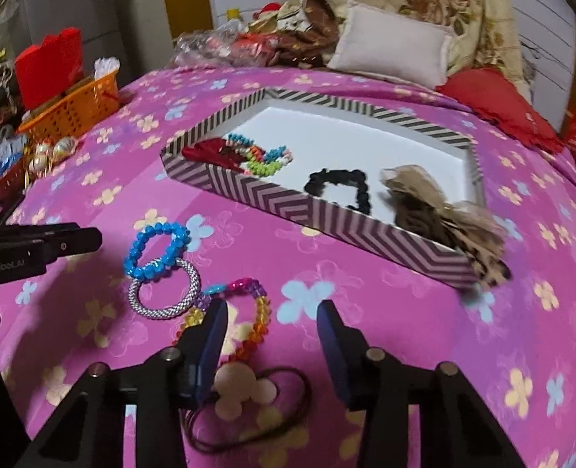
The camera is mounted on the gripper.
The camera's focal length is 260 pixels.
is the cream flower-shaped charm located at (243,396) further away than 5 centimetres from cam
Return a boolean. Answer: true
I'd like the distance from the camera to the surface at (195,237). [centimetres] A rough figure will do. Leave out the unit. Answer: 21
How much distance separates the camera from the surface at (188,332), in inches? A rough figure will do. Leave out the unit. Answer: 3
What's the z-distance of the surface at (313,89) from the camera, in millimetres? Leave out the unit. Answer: 416
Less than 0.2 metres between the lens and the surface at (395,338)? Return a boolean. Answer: true
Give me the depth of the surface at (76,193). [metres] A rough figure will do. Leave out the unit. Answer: 0.27
